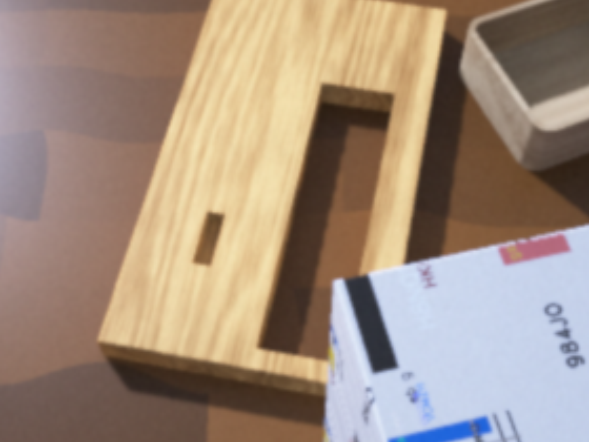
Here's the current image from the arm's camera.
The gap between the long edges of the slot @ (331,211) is 3.0 cm.
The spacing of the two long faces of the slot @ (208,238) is 0.7 cm.
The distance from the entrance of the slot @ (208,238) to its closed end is 0.7 cm.
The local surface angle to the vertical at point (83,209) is 90°.
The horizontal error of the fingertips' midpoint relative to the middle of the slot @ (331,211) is 18.9 cm.
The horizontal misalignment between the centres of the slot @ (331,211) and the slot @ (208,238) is 4.6 cm.
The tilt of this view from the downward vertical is 33°.
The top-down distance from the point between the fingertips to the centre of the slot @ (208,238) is 18.1 cm.
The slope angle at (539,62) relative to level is 0°.
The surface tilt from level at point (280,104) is 0°.
